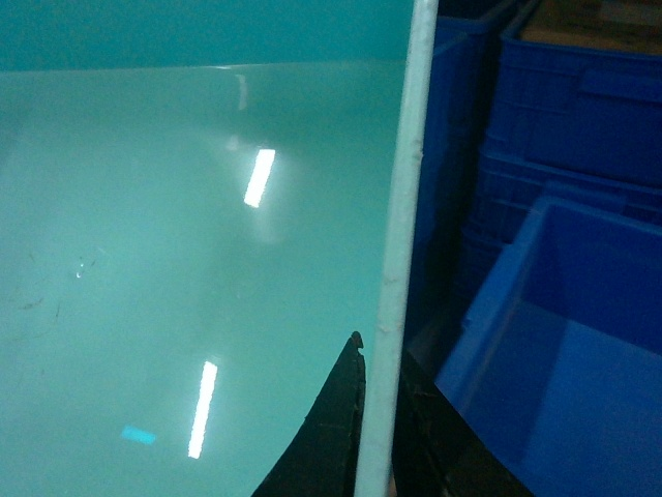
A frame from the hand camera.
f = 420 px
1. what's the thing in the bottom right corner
It's an open blue plastic bin.
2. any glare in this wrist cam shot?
Yes, there are bright white streaks of reflected light on the pale teal surface at left.
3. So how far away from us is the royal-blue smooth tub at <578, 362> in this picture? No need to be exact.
493 mm
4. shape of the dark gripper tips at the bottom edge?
pointed, tapering wedges
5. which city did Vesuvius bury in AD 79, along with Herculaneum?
Pompeii
